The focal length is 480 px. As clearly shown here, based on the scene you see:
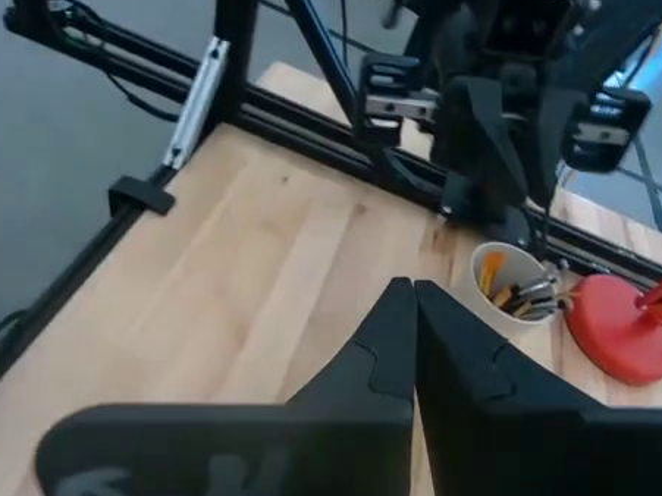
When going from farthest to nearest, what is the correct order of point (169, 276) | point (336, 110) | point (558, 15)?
1. point (336, 110)
2. point (169, 276)
3. point (558, 15)

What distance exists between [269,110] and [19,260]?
1.051 metres

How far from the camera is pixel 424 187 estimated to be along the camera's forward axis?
61.1 centimetres

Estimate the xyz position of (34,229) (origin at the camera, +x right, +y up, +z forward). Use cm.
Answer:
(-82.8, 5.2, 141.2)

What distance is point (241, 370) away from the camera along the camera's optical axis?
42.2cm

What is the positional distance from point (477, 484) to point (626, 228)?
796 millimetres

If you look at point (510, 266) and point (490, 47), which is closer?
point (490, 47)

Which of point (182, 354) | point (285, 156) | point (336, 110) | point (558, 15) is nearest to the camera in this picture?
point (558, 15)

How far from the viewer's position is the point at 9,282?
130.4 centimetres

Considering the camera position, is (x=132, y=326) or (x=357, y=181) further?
(x=357, y=181)

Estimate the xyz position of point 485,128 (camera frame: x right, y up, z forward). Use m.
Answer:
(0.084, 0.065, 0.253)

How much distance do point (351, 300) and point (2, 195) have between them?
1.367 meters

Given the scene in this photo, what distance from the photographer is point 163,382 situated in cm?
40.0

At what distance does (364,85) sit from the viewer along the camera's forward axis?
0.926 ft

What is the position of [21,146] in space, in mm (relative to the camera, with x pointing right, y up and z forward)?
(-964, 320, 1577)

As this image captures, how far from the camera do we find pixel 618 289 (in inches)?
22.85

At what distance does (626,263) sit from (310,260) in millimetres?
460

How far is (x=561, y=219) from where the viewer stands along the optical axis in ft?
2.238

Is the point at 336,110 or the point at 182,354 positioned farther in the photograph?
the point at 336,110

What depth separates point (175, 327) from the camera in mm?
431

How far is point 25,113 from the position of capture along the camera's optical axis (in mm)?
1663

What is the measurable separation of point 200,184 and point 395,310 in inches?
19.25

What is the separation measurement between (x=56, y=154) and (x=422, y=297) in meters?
1.769
